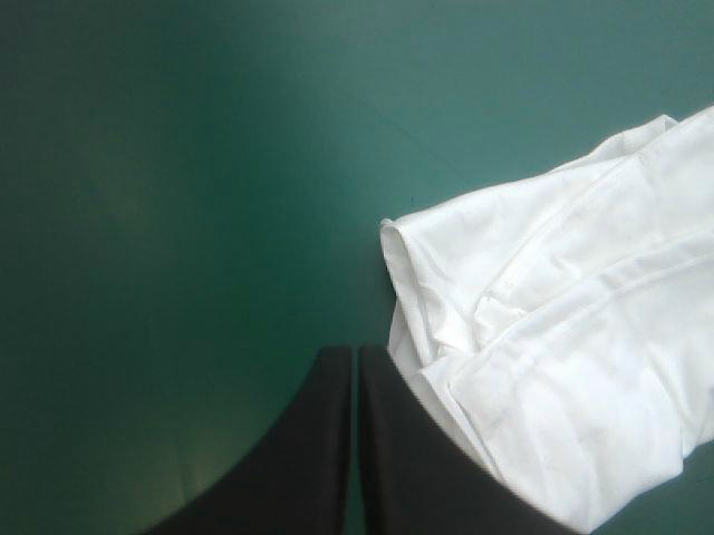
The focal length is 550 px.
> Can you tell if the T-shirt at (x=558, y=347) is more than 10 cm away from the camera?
yes
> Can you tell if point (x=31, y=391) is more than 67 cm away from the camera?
no
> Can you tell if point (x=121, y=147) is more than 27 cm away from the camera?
yes
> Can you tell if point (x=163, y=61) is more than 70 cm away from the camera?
no
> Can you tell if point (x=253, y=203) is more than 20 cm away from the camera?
yes
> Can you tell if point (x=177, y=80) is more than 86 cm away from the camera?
no
